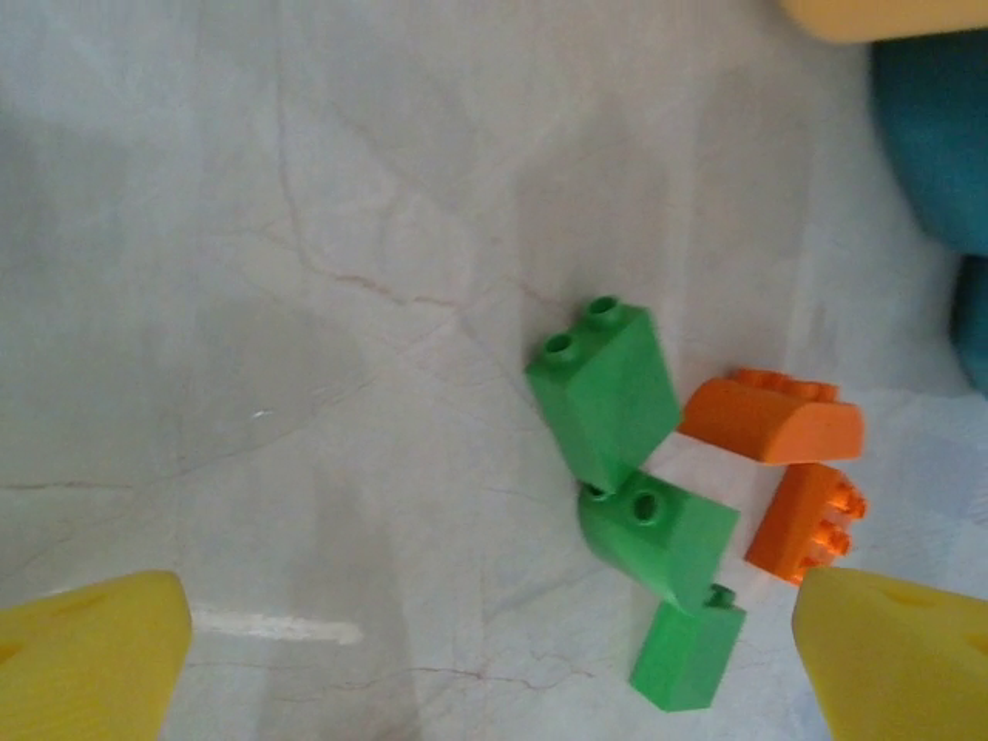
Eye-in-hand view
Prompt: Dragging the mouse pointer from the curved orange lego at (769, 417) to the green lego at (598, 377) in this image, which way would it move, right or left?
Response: left

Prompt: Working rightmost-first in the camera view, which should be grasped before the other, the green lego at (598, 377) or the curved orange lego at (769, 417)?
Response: the curved orange lego

